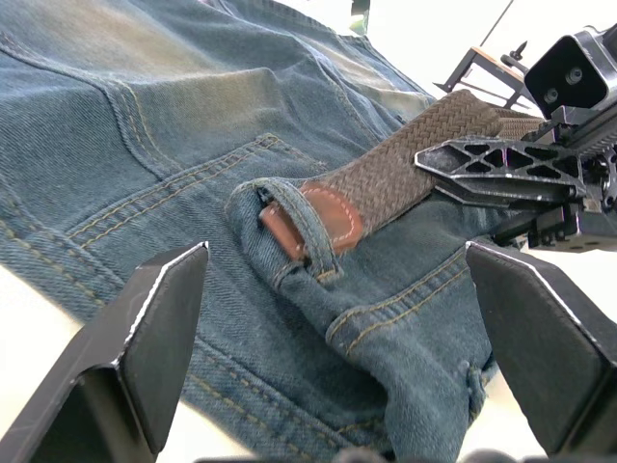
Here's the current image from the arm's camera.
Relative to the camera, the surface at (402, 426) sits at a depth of 12 cm.
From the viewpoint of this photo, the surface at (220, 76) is 24 cm away.
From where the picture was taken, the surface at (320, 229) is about 15 cm away.
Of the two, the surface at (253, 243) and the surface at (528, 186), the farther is the surface at (528, 186).
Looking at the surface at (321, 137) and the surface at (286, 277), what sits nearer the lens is the surface at (286, 277).
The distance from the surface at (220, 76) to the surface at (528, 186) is 19 cm.
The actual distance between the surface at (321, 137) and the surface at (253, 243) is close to 14 cm.
